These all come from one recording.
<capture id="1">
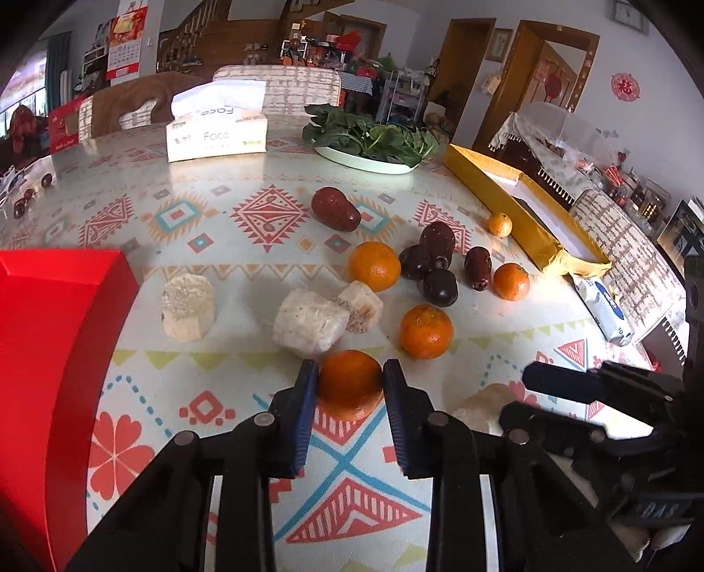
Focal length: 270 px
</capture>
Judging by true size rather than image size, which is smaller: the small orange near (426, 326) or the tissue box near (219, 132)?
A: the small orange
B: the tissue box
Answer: A
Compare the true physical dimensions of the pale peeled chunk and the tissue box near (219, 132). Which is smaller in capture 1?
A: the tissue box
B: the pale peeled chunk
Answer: B
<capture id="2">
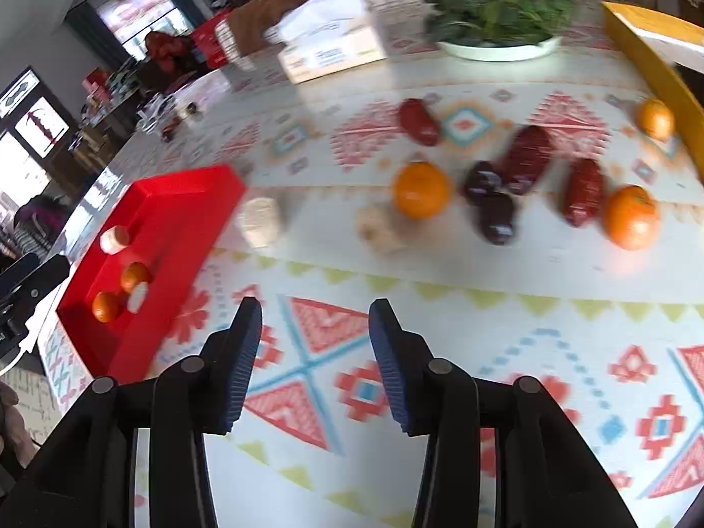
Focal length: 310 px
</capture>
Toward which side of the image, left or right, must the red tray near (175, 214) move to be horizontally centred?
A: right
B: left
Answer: A
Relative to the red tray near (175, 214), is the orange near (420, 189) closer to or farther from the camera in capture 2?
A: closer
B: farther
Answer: A
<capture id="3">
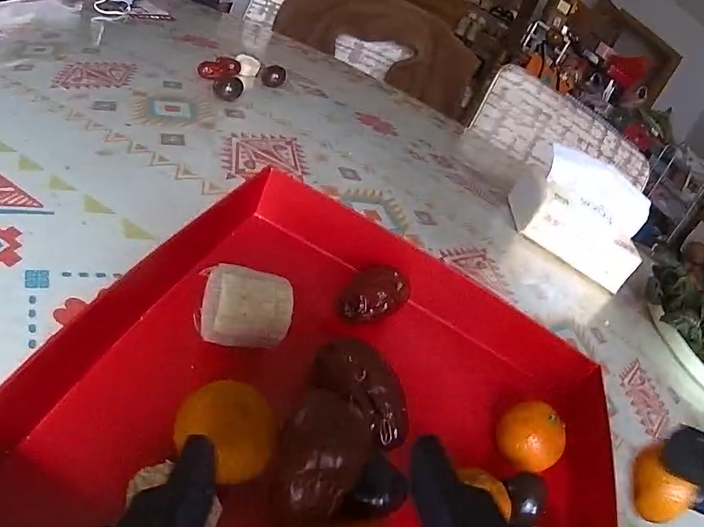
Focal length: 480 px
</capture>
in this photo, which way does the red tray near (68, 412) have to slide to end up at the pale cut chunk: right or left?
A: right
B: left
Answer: A
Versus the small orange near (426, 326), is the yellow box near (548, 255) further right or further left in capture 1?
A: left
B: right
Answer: B
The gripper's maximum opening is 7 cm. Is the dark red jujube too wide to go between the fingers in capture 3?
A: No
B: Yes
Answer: A
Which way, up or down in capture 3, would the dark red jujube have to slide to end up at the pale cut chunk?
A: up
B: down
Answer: A
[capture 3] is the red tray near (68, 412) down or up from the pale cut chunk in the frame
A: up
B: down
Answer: B
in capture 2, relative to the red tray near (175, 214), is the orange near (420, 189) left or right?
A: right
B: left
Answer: A
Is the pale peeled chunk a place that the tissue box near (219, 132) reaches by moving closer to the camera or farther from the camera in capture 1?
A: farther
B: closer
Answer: B
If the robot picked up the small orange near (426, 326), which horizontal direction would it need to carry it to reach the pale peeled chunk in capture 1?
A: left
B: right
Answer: A
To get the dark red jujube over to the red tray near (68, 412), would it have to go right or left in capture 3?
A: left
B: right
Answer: A
